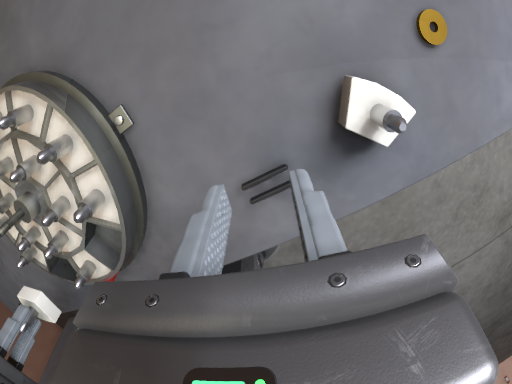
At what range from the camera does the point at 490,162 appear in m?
1.097

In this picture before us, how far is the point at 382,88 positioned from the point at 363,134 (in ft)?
0.142

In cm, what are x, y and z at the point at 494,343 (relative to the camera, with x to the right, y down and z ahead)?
(548.1, 348.1, 310.1)

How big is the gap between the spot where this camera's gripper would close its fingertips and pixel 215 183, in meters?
0.104

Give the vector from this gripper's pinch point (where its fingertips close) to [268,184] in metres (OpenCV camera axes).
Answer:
(0.010, -0.007, 0.095)

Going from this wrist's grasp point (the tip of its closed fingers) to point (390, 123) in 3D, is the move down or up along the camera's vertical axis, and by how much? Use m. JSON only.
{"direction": "up", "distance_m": 0.049}

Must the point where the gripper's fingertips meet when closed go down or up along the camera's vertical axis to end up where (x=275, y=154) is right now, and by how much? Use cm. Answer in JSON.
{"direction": "up", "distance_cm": 3.5}

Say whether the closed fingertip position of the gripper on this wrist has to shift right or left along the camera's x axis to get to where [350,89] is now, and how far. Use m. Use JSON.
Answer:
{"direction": "right", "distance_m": 0.074}

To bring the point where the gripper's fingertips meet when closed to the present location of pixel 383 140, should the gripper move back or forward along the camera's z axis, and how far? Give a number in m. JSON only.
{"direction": "forward", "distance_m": 0.046}

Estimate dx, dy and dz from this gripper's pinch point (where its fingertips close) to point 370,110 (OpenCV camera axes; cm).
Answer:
(9.3, -6.7, 3.4)

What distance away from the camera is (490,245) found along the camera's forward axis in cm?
145.4

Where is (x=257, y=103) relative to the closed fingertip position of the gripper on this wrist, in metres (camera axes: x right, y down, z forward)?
(-0.001, -0.076, 0.056)

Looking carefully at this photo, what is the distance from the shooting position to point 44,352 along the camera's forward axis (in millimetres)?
1862

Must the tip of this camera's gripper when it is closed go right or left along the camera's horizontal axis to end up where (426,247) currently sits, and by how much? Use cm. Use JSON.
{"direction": "right", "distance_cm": 4.4}

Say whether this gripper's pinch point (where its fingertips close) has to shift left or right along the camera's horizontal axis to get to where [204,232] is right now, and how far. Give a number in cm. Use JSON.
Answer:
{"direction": "left", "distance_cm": 2.5}

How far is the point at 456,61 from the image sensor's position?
0.569 ft

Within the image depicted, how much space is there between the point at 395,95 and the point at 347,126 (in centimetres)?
5.2

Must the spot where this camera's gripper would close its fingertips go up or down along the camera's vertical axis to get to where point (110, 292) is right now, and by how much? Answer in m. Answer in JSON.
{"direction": "down", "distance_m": 0.033}

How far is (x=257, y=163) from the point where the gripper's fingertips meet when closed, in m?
0.088

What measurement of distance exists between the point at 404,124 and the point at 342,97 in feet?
0.218
